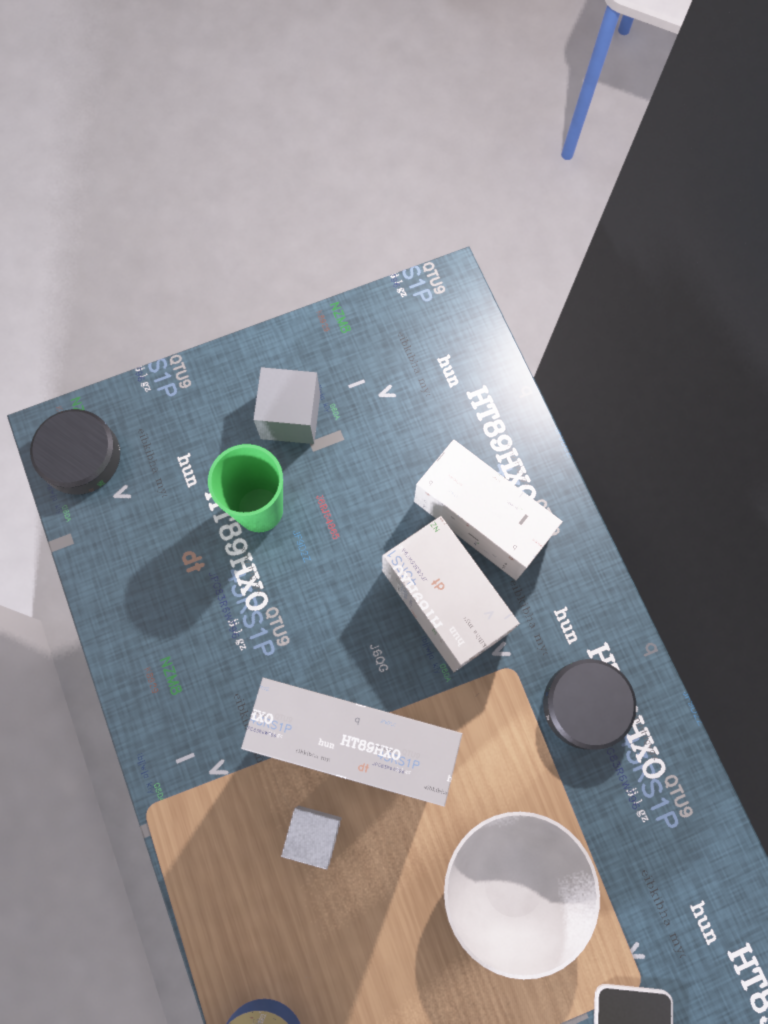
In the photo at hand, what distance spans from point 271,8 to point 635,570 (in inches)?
64.43

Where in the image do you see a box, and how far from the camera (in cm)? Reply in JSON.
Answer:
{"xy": [485, 509], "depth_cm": 87.1}

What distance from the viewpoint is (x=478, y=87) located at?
2.11 meters

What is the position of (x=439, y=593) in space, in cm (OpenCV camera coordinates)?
(5.2, 7.6, 84.0)

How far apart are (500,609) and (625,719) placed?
161 mm

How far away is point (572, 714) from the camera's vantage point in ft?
2.79

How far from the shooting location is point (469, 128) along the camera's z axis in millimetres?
2081

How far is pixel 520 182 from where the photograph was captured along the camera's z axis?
6.710 ft

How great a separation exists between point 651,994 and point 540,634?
0.34 m

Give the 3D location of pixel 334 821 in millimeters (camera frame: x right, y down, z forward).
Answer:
(-45, 282, 817)

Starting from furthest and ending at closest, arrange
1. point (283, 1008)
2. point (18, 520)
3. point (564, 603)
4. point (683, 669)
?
point (18, 520) → point (683, 669) → point (564, 603) → point (283, 1008)

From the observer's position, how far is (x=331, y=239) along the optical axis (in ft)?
6.57

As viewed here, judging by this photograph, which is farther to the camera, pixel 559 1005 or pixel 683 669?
pixel 683 669

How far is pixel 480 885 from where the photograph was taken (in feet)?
2.75

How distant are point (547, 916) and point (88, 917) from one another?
2.974ft

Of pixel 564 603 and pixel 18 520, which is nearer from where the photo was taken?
pixel 564 603

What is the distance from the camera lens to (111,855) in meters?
1.65

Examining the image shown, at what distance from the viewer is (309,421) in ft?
2.96
